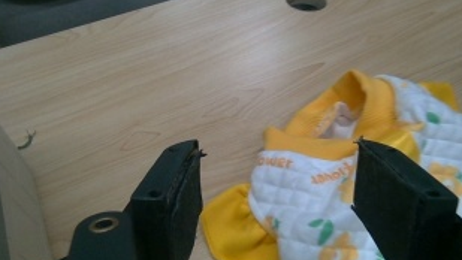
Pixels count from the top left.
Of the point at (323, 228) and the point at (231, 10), the point at (323, 228) is higher.
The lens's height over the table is 20 cm.
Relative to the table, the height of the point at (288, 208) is 3 cm.
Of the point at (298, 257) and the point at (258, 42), the point at (258, 42) is lower.
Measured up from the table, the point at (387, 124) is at 4 cm.
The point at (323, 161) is 3 cm above the table.
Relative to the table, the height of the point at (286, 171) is 3 cm.
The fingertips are 10 cm off the table.
